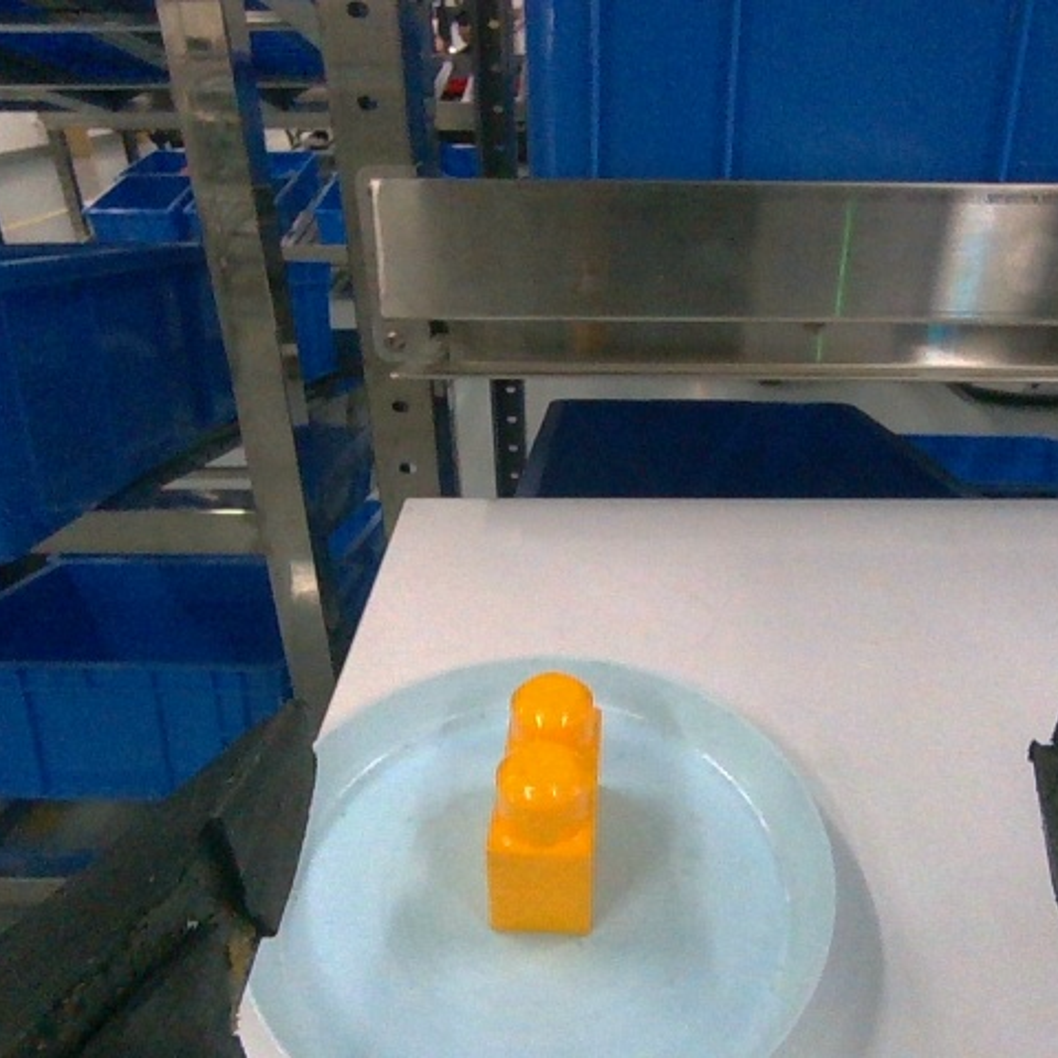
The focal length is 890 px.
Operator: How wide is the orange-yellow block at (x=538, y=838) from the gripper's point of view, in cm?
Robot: 3.0
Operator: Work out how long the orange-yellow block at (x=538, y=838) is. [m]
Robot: 0.078
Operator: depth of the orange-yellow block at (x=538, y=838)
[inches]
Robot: 9.9
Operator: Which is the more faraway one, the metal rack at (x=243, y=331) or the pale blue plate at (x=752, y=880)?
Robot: metal rack
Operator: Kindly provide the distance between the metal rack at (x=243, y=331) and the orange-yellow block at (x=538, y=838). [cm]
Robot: 46.6
